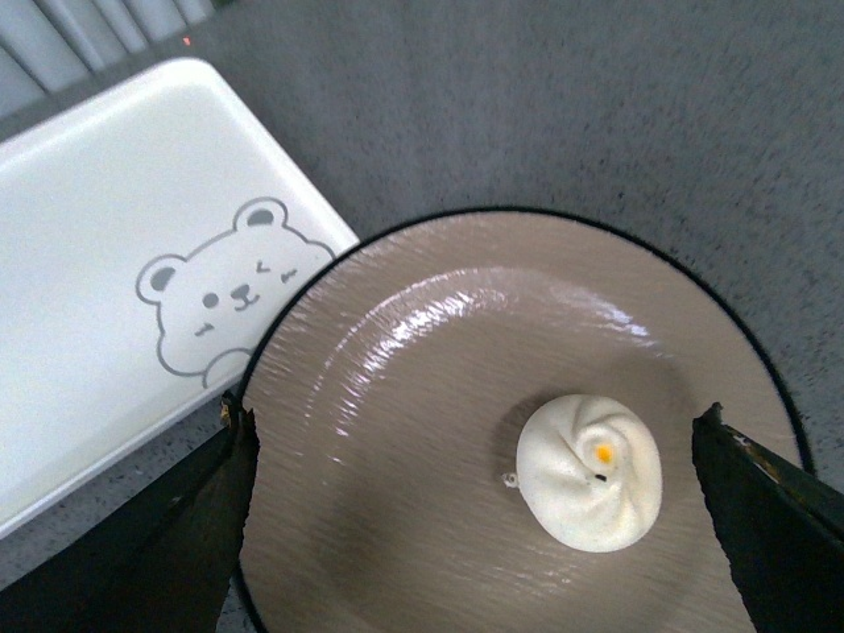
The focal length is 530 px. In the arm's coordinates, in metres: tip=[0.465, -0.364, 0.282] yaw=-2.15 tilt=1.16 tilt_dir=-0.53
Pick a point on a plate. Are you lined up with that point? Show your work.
Plate: pixel (393, 388)
Going straight down, the gripper lands at: (475, 571)
Offset right in the image ≈ -0.033 m
Offset up in the image ≈ 0.074 m
Image right, in the arm's axes = (cos(yaw), sin(yaw)) = (cos(-2.15), sin(-2.15)) = (-0.547, -0.837)
Image up, in the arm's axes = (-sin(yaw), cos(yaw)) = (0.837, -0.547)
Move = offset right · image right + offset up · image up = -0.033 · (-0.547, -0.837) + 0.074 · (0.837, -0.547) = (0.080, -0.013) m
Goal = tip + move = (0.465, -0.364) + (0.080, -0.013) = (0.545, -0.377) m
Distance to move = √(0.080² + (-0.013)²) = 0.081 m
Lined up (within 0.02 m)? 0.081 ≥ 0.02, so no
